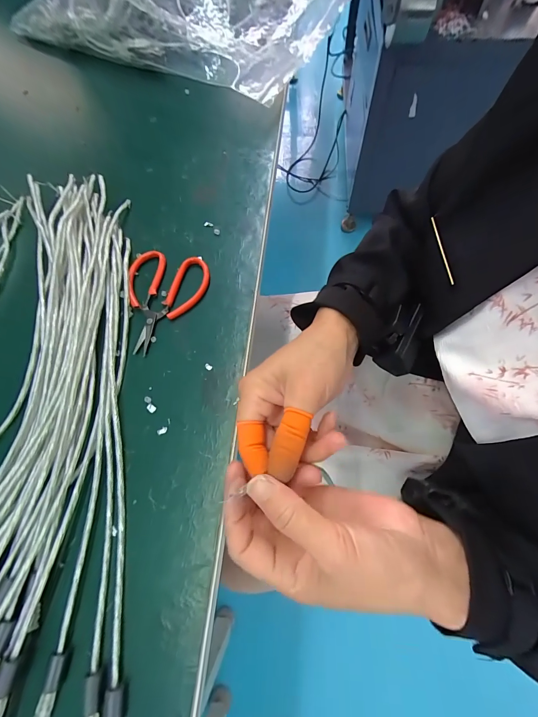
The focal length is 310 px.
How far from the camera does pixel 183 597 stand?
9.95 inches

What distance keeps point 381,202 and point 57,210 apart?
109.1cm

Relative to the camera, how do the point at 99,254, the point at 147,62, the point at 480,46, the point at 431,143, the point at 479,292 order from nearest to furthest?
the point at 479,292
the point at 99,254
the point at 147,62
the point at 480,46
the point at 431,143

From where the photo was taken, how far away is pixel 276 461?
0.651 ft

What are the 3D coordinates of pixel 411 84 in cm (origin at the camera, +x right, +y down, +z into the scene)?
(33.9, -65.1, 67.9)

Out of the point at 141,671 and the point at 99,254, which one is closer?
the point at 141,671

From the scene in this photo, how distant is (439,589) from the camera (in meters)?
0.174

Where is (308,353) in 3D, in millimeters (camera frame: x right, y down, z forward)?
(28, -5, 218)

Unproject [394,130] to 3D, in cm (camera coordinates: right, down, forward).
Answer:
(35.6, -64.9, 82.2)

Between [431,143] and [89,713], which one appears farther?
[431,143]

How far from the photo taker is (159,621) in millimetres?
250

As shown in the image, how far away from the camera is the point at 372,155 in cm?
91.1

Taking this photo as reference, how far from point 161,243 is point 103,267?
0.066m

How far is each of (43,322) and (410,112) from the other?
963 mm

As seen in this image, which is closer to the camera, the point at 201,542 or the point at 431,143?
the point at 201,542

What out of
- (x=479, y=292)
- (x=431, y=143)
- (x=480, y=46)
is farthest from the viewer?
(x=431, y=143)

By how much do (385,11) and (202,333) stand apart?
72.3 cm

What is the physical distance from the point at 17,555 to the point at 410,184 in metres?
1.258

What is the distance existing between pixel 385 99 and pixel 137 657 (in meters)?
1.057

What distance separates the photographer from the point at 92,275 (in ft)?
1.095

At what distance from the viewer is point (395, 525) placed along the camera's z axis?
0.198 meters

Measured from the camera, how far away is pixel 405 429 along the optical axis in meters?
0.381

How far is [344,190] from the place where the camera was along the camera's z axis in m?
1.288
